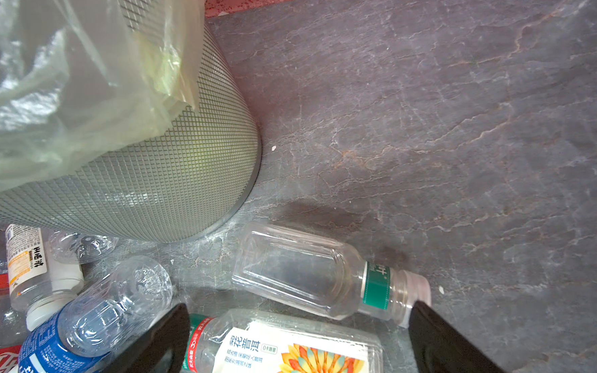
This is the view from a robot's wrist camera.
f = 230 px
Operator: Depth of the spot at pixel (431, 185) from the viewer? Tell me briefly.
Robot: About 245 millimetres from the camera.
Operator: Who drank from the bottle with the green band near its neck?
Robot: I can't tell from the photo who drank from it.
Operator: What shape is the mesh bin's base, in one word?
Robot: Round
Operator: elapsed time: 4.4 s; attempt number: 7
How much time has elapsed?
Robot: The elapsed time is 4.4 s.
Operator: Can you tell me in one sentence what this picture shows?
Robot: Several plastic bottles lie on a dark, veined grey floor beside a mesh bin with a plastic liner, with dark gripper tips at the bottom edge.
